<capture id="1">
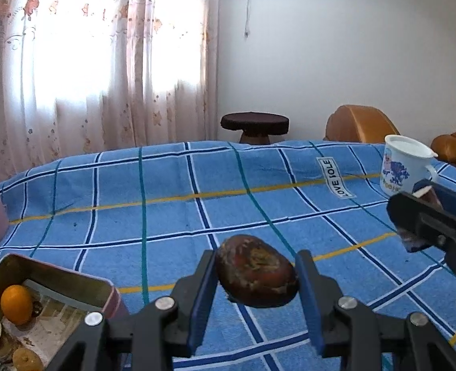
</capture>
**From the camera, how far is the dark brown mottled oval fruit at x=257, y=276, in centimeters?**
9.9

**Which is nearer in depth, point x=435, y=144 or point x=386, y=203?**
point x=386, y=203

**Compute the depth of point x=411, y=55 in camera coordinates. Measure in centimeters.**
173.1

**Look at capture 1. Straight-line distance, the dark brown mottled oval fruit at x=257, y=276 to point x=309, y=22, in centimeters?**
262.0

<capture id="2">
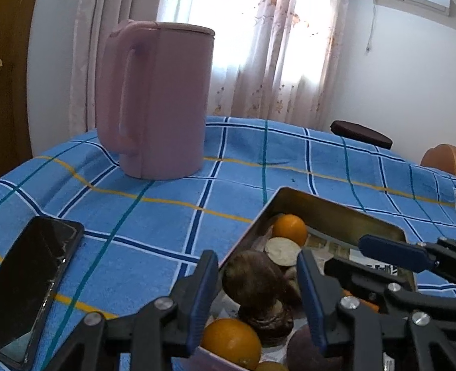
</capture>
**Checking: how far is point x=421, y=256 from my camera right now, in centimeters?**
11.7

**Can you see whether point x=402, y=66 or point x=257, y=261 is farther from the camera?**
point x=402, y=66

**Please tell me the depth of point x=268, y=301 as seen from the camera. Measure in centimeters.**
13.8

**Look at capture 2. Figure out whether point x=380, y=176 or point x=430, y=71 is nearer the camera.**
point x=380, y=176

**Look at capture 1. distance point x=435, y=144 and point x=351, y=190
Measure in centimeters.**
244.4

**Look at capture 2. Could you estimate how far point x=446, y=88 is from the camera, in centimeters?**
155.2

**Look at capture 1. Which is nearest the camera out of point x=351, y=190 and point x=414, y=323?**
point x=414, y=323

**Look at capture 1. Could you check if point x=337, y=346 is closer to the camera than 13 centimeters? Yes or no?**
Yes.

